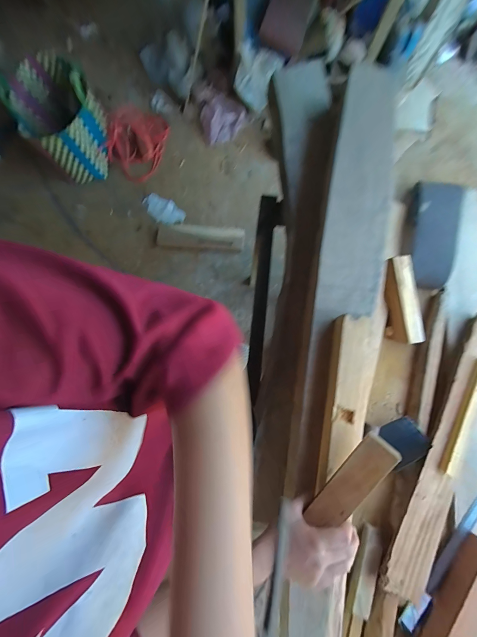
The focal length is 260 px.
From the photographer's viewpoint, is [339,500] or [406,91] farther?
[406,91]

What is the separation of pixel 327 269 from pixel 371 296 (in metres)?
0.094

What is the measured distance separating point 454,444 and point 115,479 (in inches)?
24.58

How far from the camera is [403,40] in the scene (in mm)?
1316

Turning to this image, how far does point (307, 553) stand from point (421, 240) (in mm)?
668

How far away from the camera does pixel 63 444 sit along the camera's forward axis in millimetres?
168

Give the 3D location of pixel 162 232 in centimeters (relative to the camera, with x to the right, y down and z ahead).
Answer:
(-40.5, -46.1, 137.5)

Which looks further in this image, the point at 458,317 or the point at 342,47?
the point at 342,47

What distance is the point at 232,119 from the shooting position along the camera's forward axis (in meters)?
1.477

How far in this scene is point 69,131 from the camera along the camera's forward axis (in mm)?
1313

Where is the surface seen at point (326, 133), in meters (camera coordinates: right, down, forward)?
(0.200, -0.420, 0.585)

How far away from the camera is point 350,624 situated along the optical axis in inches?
20.29

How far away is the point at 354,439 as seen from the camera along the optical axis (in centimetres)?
40.1

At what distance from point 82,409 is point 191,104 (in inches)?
76.50

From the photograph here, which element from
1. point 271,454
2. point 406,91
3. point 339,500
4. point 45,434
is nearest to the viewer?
point 45,434

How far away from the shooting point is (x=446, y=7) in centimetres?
120.7

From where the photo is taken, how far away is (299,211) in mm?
602

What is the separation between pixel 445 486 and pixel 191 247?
4.291ft

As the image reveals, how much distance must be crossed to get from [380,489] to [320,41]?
6.816 feet

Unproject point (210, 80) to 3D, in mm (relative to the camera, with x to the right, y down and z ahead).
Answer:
(-167, -1435, 1553)

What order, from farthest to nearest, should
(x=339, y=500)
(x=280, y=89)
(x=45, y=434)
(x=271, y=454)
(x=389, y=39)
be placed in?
(x=389, y=39) → (x=280, y=89) → (x=271, y=454) → (x=339, y=500) → (x=45, y=434)

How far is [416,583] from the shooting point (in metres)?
0.487

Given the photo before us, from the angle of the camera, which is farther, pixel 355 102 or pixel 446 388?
pixel 446 388
